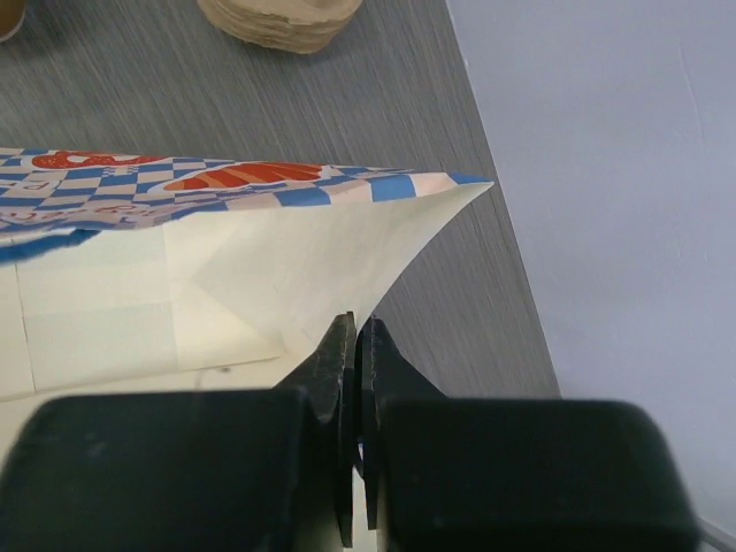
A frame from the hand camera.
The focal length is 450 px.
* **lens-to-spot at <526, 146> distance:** 41.3 centimeters
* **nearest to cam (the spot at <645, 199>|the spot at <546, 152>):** the spot at <645, 199>
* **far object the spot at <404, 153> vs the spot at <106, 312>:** the spot at <404, 153>
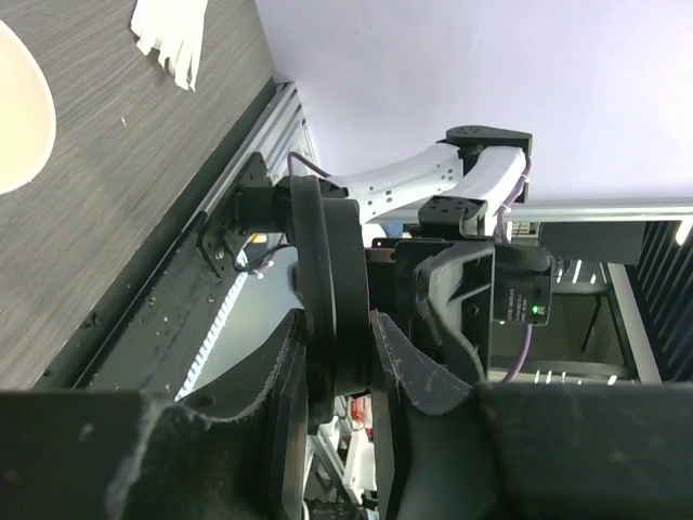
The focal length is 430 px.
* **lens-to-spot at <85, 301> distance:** 35.0 centimeters
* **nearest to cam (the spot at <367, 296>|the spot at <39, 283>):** the spot at <367, 296>
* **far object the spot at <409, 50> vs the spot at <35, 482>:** the spot at <409, 50>
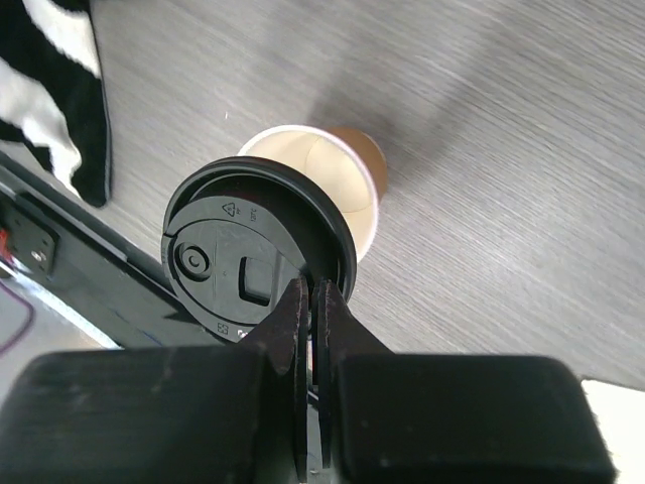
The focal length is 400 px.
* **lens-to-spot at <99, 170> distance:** 36.4 centimeters
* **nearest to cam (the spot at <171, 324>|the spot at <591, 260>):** the spot at <591, 260>
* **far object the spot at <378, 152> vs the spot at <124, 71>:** the spot at <124, 71>
